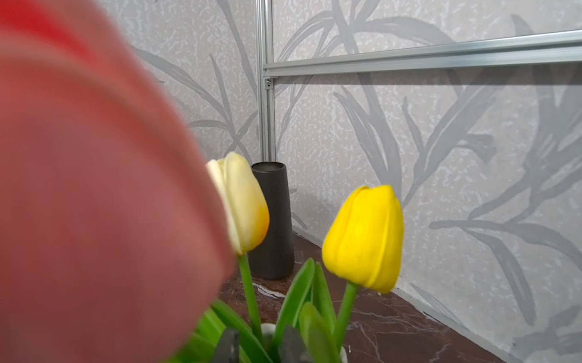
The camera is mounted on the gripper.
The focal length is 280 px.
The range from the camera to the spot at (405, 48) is 46.1 cm.
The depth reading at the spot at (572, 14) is 35.7 cm.
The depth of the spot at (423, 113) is 49.8 cm.
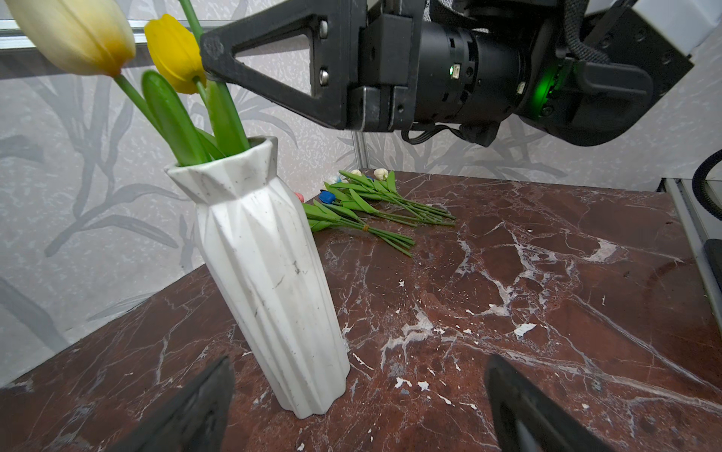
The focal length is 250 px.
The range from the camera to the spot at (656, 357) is 24.3 cm.
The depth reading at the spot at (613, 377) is 23.6 cm.
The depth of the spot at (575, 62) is 15.4 cm.
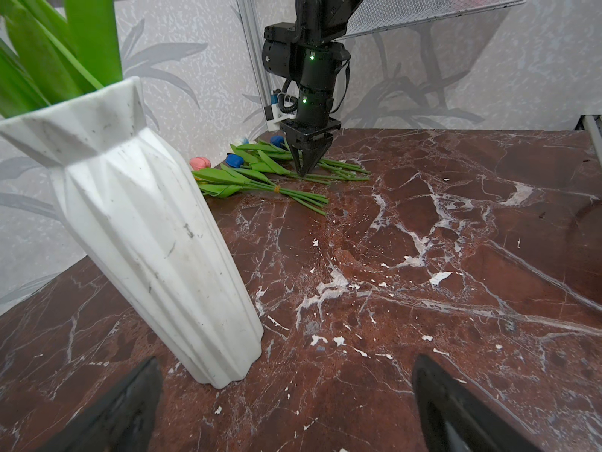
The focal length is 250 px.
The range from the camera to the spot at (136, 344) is 29.7 cm.
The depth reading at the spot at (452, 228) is 34.8 cm.
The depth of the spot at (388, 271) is 31.4 cm.
